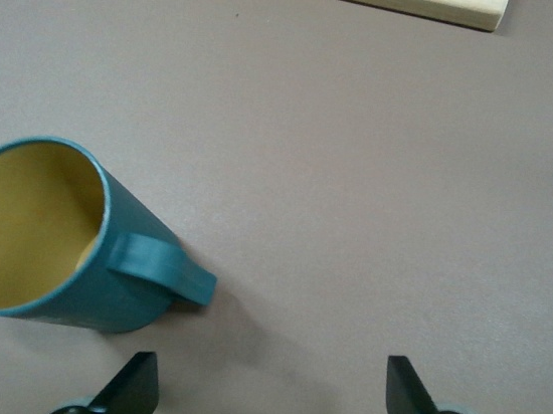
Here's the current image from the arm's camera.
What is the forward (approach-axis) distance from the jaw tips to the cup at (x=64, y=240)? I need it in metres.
0.069 m
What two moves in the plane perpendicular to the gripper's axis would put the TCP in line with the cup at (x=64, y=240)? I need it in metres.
left 0.128 m; up 0.050 m
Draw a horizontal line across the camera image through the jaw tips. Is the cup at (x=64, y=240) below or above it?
above
